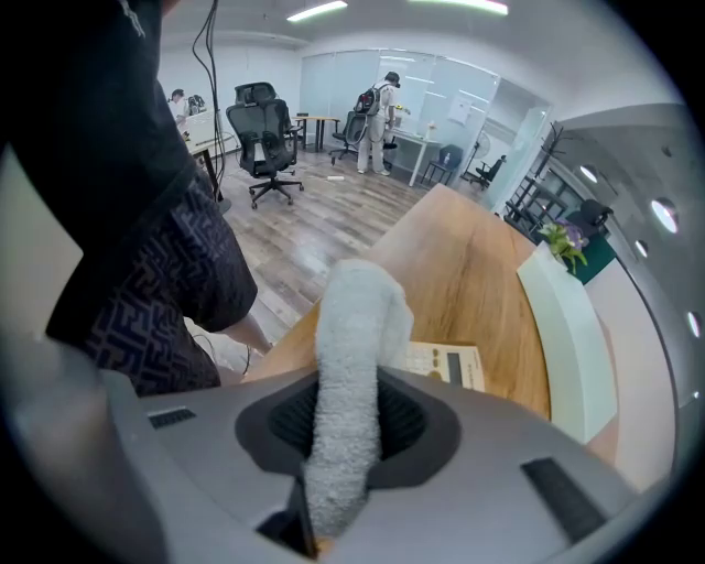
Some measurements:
**Question:** Estimate depth: the surface at <484, 283>. Give it in meters.
**Answer:** In camera coordinates, the surface at <484, 283> has a depth of 0.230 meters.

**Question:** What's the distance from my viewpoint to the surface at <371, 167>? Give it in meters.
**Answer:** The image puts the surface at <371, 167> at a depth of 2.502 meters.

**Question:** What's the range from the camera to the calculator at <445, 365>? Give it in meters.
**Answer:** The distance from the camera to the calculator at <445, 365> is 0.140 meters.

